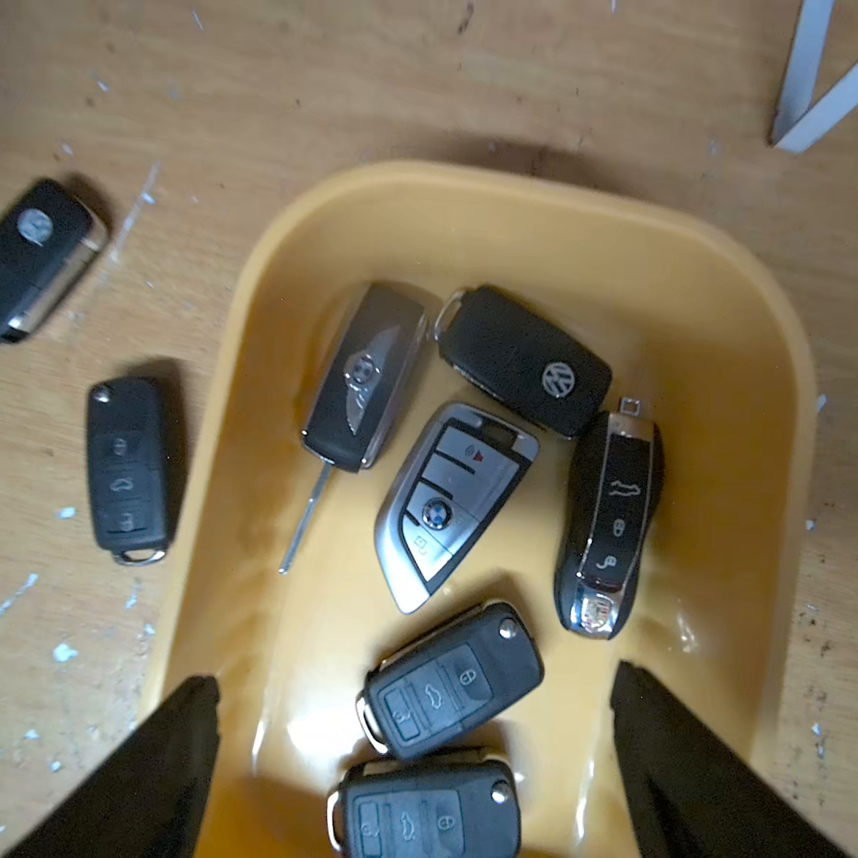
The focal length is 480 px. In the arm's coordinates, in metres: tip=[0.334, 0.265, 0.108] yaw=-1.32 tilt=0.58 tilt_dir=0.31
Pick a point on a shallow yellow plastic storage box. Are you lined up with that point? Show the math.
Shallow yellow plastic storage box: at (748, 356)
Where the gripper would land: (415, 597)
Offset right in the image ≈ 0.101 m
Offset up in the image ≈ 0.077 m
Image right, in the arm's axes = (cos(yaw), sin(yaw)) = (cos(-1.32), sin(-1.32)) = (0.248, -0.969)
Image up, in the arm's axes = (-sin(yaw), cos(yaw)) = (0.969, 0.248)
Move = offset right · image right + offset up · image up = 0.101 · (0.248, -0.969) + 0.077 · (0.969, 0.248) = (0.100, -0.079) m
Target = tip + move = (0.334, 0.265) + (0.100, -0.079) = (0.434, 0.186) m
Distance to move = √(0.100² + (-0.079)²) = 0.127 m
Lined up (within 0.02 m)? 0.127 ≥ 0.02, so no
